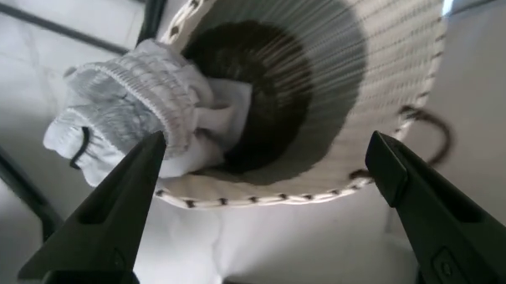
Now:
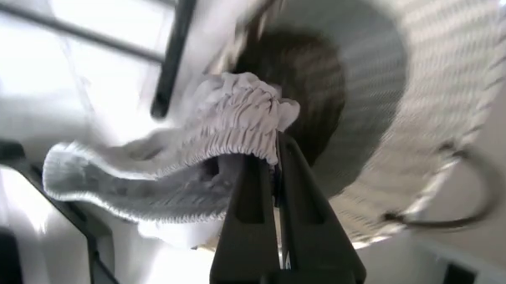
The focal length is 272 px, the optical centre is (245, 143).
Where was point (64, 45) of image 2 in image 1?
[27, 35]
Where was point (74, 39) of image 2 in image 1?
[37, 30]
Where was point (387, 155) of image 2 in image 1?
[352, 131]
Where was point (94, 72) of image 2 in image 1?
[58, 63]
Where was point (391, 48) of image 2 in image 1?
[348, 37]
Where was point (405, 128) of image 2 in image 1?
[366, 105]
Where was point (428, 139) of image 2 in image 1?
[387, 109]
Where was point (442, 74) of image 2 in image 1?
[394, 54]
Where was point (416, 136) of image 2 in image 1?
[376, 109]
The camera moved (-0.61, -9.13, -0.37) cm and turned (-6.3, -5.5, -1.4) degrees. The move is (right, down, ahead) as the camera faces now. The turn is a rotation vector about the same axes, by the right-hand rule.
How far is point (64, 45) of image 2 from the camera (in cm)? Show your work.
Same point in image 1: (27, 35)
Lens distortion: small
Corrected for the turn = (27, 35) rotated by (6.3, 5.5, 1.4) degrees = (60, 3)
Shift in y = 3 - 45 = -42 px
Pixels from centre = 3 - 143 = -140 px
Depth = (focal length · move down - pixels from centre · move ahead) / shift = (272 · (-9.13) - (-140) · (-0.37)) / (-42) = (-2483.36 - 51.8) / (-42) = -2535.16 / (-42) = 60.4 cm
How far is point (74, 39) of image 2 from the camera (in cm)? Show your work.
Same point in image 1: (37, 30)
Lens distortion: small
Corrected for the turn = (37, 30) rotated by (6.3, 5.5, 1.4) degrees = (69, -3)
Shift in y = -3 - 39 = -42 px
Pixels from centre = -3 - 143 = -146 px
Depth = (focal length · move down - pixels from centre · move ahead) / shift = (272 · (-9.13) - (-146) · (-0.37)) / (-42) = (-2483.36 - 54.02) / (-42) = -2537.38 / (-42) = 60.4 cm
